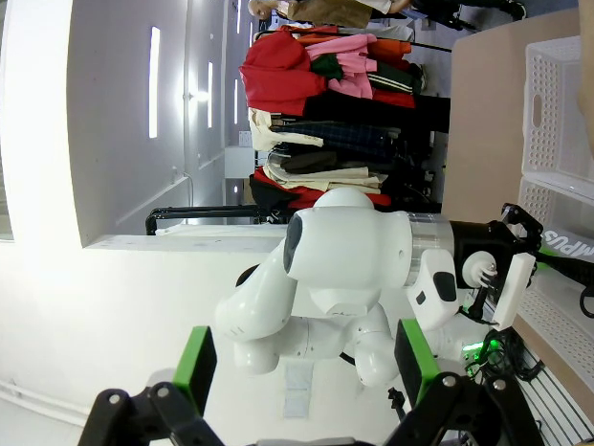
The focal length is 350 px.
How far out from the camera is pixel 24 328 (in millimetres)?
1899

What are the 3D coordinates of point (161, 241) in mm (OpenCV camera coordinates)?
(-809, 108, 1960)

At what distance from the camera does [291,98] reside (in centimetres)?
170.7

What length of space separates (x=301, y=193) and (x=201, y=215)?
650mm

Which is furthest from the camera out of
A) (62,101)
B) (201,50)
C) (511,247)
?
(201,50)

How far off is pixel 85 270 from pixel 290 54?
1703mm

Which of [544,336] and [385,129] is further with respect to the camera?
[385,129]

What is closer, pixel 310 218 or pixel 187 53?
pixel 310 218

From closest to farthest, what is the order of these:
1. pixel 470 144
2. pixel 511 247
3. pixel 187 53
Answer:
pixel 511 247 → pixel 470 144 → pixel 187 53

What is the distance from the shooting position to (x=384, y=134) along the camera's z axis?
1813mm

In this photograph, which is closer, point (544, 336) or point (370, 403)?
point (544, 336)

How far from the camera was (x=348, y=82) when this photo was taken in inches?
65.45

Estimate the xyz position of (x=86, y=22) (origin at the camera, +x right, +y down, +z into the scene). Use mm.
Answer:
(-1335, -1276, 1646)

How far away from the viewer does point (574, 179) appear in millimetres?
403

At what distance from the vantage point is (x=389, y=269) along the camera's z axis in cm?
34.2

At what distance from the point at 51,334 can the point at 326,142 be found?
2.242 meters

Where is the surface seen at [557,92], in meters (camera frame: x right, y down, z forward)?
(0.415, -0.214, 0.417)

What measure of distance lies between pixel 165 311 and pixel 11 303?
4.248 ft

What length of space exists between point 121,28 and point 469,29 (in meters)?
2.583

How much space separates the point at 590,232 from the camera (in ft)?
1.230

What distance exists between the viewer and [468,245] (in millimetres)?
327

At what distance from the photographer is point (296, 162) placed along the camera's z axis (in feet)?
6.110

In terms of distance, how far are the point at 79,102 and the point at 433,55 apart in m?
2.757
